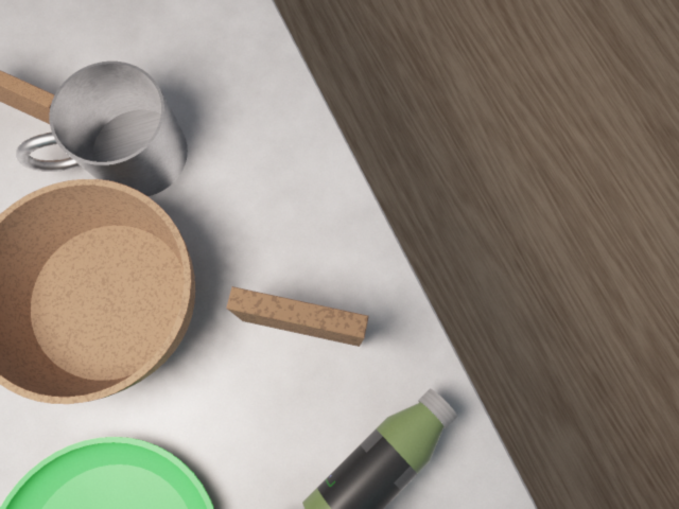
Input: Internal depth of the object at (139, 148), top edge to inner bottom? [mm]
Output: 73
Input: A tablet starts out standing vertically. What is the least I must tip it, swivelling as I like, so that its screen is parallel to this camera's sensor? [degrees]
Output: 76
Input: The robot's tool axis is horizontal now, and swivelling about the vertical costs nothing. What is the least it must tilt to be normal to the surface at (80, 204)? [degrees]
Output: 11
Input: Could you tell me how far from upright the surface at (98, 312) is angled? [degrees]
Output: 90
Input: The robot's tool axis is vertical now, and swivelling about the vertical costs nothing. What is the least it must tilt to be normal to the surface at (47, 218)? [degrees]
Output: 79
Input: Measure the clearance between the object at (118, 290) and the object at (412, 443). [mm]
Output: 146
